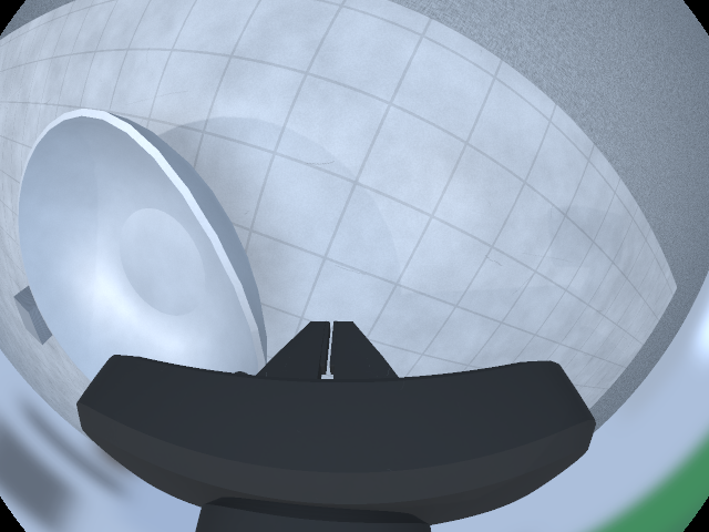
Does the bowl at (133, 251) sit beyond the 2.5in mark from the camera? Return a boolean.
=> true
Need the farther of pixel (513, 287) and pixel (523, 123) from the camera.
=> pixel (513, 287)
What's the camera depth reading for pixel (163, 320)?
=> roughly 6.2in
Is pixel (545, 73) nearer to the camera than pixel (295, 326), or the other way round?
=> pixel (295, 326)
